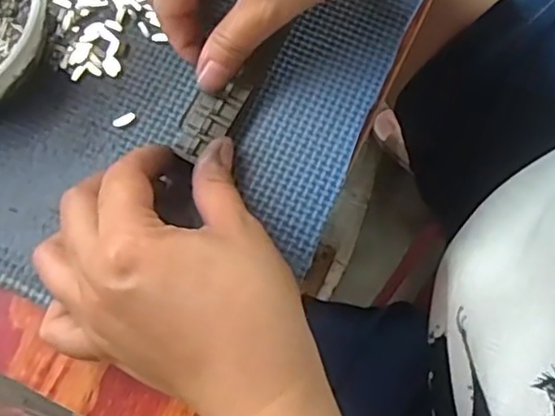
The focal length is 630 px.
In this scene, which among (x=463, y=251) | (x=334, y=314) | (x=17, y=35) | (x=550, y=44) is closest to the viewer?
(x=17, y=35)

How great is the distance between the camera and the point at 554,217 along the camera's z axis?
0.33m

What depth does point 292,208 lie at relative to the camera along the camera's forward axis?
12.03 inches

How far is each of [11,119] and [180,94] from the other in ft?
0.28

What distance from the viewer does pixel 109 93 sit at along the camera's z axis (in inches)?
12.75

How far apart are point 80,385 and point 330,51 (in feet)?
0.66

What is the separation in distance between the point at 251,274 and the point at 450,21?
0.32 m

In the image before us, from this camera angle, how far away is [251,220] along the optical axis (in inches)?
10.66

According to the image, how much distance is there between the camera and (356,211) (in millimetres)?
1091

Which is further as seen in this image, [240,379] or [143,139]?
[143,139]

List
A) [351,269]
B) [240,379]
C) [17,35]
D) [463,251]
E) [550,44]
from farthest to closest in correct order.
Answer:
[351,269], [550,44], [463,251], [17,35], [240,379]

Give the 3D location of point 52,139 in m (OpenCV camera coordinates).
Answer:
(-0.112, -0.035, 0.321)

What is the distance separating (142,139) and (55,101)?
50 millimetres

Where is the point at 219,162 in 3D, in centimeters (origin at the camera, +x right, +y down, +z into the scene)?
(-2.7, -2.2, 29.5)

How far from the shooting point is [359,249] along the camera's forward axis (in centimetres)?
108.6

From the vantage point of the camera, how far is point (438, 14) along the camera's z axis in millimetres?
472

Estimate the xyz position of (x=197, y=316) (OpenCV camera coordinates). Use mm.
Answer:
(-29, 39, 236)

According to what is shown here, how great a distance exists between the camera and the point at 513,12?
0.45m

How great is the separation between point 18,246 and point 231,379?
0.448 feet

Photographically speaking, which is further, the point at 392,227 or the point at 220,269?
the point at 392,227

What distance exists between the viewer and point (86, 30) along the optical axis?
1.085 feet

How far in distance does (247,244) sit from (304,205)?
60 millimetres

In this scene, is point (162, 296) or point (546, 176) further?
point (546, 176)
